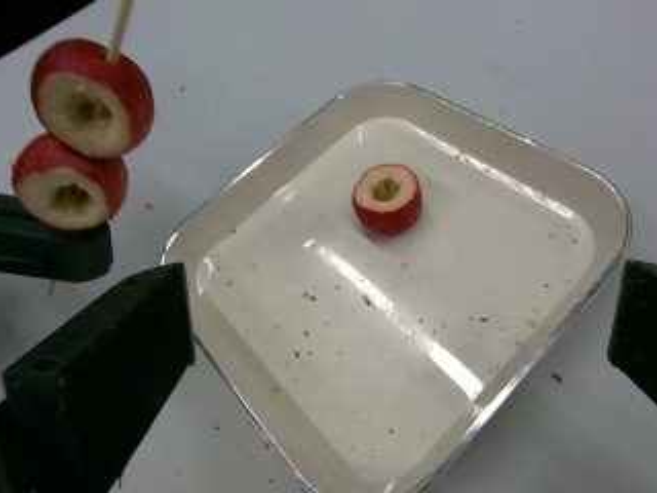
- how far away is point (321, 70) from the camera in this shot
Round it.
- Depth: 28cm.
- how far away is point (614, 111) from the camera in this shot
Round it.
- Depth: 19cm.
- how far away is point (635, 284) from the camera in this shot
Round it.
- Depth: 8cm.
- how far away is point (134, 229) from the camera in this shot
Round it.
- Depth: 25cm.
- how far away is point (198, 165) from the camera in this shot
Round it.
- Depth: 26cm.
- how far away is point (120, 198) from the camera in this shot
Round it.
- Depth: 15cm.
